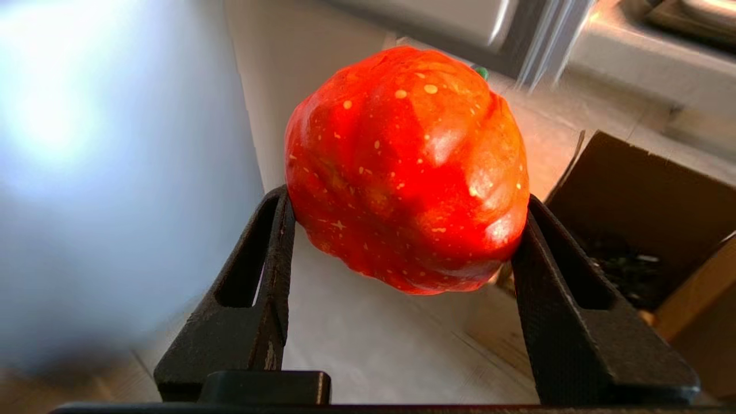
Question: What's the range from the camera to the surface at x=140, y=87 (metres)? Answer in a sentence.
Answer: From the lens, the surface at x=140, y=87 is about 0.599m away.

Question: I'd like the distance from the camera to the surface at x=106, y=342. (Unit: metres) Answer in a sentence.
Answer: From the lens, the surface at x=106, y=342 is about 0.823m away.

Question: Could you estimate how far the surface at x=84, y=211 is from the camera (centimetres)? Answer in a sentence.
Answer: The depth of the surface at x=84, y=211 is 63.4cm.

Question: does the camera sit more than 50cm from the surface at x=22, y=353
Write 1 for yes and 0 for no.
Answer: 1

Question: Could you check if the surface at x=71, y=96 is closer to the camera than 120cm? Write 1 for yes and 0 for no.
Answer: 1

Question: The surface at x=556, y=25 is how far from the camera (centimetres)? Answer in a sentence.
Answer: The camera sees the surface at x=556, y=25 at a depth of 30.5cm.

